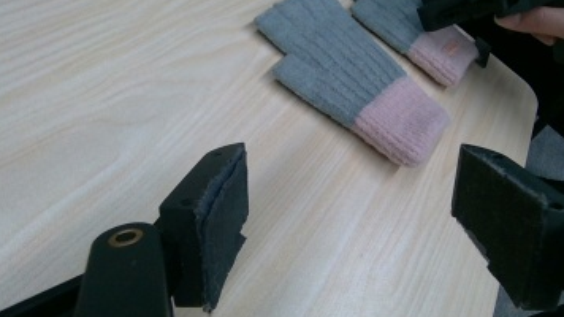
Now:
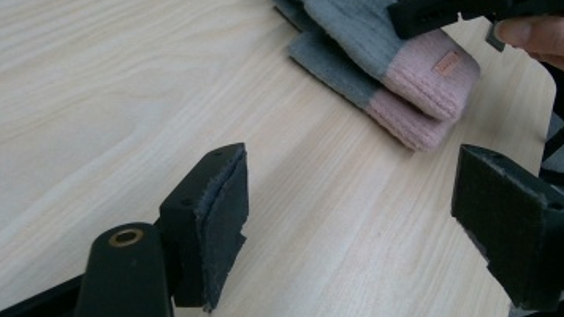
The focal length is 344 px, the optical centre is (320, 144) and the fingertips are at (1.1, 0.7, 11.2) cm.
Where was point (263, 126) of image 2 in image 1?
[250, 146]
